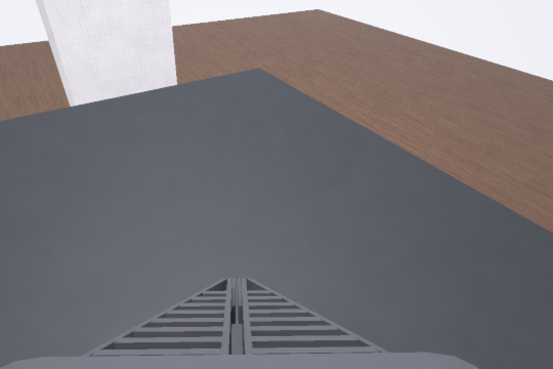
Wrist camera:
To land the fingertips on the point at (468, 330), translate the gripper 20 cm right, 12 cm down and 13 cm forward.
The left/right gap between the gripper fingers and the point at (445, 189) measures 27 cm right.
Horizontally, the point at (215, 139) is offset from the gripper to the left.
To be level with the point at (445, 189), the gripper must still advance 30 cm.
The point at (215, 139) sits 49 cm from the camera.
